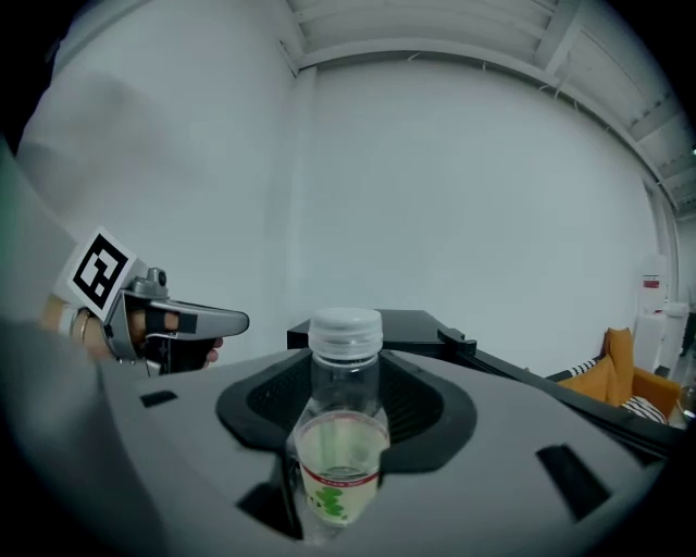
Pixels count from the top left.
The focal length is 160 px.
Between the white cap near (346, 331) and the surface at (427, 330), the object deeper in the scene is the surface at (427, 330).
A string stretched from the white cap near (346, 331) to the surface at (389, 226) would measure 61.3 centimeters.
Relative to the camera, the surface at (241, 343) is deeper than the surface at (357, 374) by 48.1 centimeters.
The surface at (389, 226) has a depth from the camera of 63.4 centimeters.
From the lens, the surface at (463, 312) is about 56.5 centimeters away.
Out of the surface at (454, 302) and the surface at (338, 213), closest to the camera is the surface at (454, 302).
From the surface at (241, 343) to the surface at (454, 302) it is 86.8 centimeters.
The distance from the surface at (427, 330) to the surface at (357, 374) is 33.7 centimeters.
